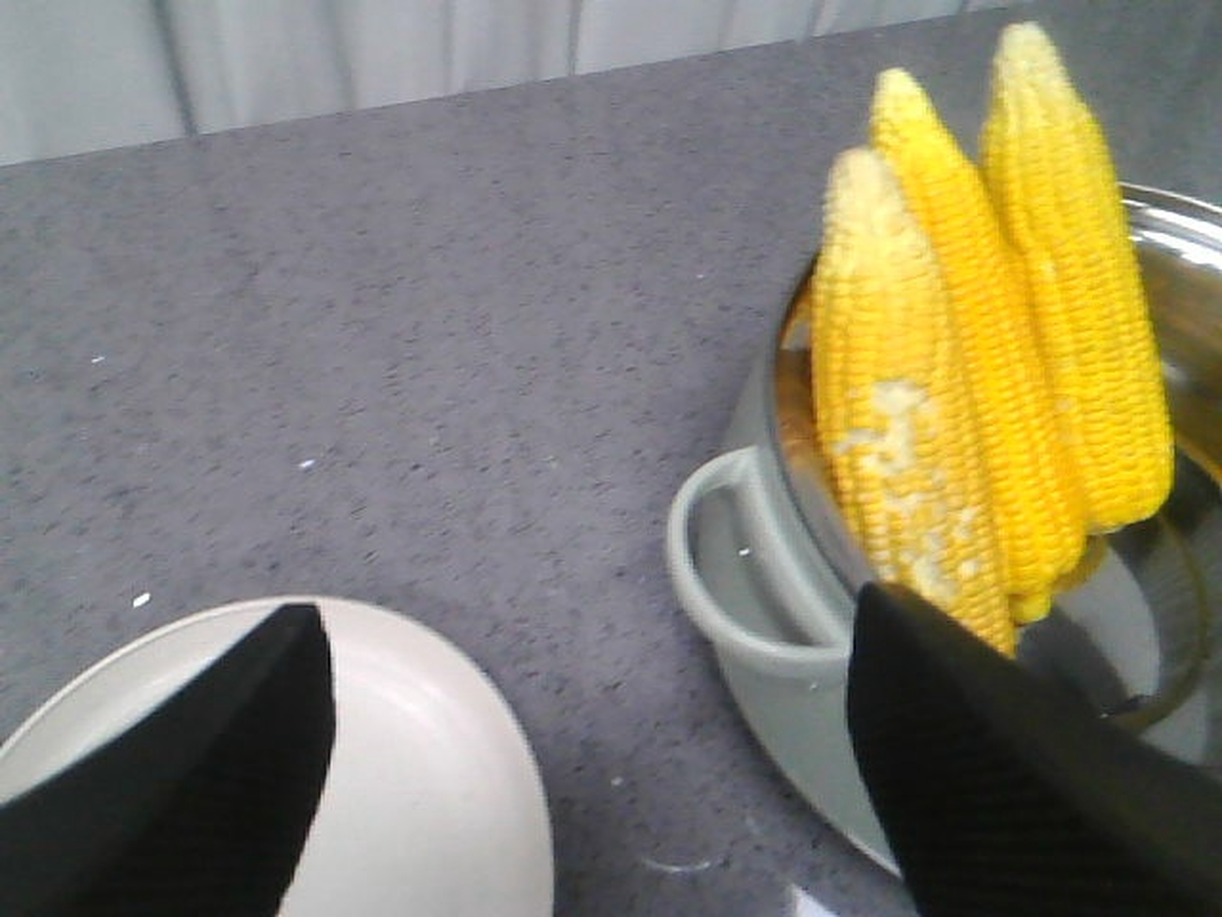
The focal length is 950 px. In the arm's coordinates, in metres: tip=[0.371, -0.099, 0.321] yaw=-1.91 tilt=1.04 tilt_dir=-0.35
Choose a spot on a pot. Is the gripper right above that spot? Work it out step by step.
Pot: pixel (770, 577)
Going straight down, the gripper lands: below the image
Gap right in the image ≈ 0.061 m
Gap up in the image ≈ 0.084 m
Image right, in the arm's axes = (cos(yaw), sin(yaw)) = (cos(-1.91), sin(-1.91)) = (-0.333, -0.943)
Image up, in the arm's axes = (-sin(yaw), cos(yaw)) = (0.943, -0.333)
Move = gap right * image right + gap up * image up = 0.061 * (-0.333, -0.943) + 0.084 * (0.943, -0.333) = (0.059, -0.085) m
Target = tip + move = (0.371, -0.099) + (0.059, -0.085) = (0.430, -0.184) m
Distance to move = sqrt(0.059^2 + (-0.085)^2) = 0.103 m
Lined up (within 0.02 m)? 0.103 >= 0.02, so no
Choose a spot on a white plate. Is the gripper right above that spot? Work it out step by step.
White plate: pixel (430, 826)
Going straight down, the gripper lands: below the image
Gap right in the image ≈ -0.043 m
Gap up in the image ≈ 0.042 m
Image right, in the arm's axes = (cos(yaw), sin(yaw)) = (cos(-1.91), sin(-1.91)) = (-0.333, -0.943)
Image up, in the arm's axes = (-sin(yaw), cos(yaw)) = (0.943, -0.333)
Move = gap right * image right + gap up * image up = -0.043 * (-0.333, -0.943) + 0.042 * (0.943, -0.333) = (0.054, 0.027) m
Target = tip + move = (0.371, -0.099) + (0.054, 0.027) = (0.425, -0.072) m
Distance to move = sqrt(0.054^2 + 0.027^2) = 0.060 m
Lined up (within 0.02 m)? 0.060 >= 0.02, so no
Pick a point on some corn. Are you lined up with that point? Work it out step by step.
Corn: pixel (892, 402)
Going straight down, the gripper lands: below the image
Gap right in the image ≈ 0.097 m
Gap up in the image ≈ 0.127 m
Image right, in the arm's axes = (cos(yaw), sin(yaw)) = (cos(-1.91), sin(-1.91)) = (-0.333, -0.943)
Image up, in the arm's axes = (-sin(yaw), cos(yaw)) = (0.943, -0.333)
Move = gap right * image right + gap up * image up = 0.097 * (-0.333, -0.943) + 0.127 * (0.943, -0.333) = (0.087, -0.134) m
Target = tip + move = (0.371, -0.099) + (0.087, -0.134) = (0.458, -0.233) m
Distance to move = sqrt(0.087^2 + (-0.134)^2) = 0.160 m
Lined up (within 0.02 m)? 0.160 >= 0.02, so no
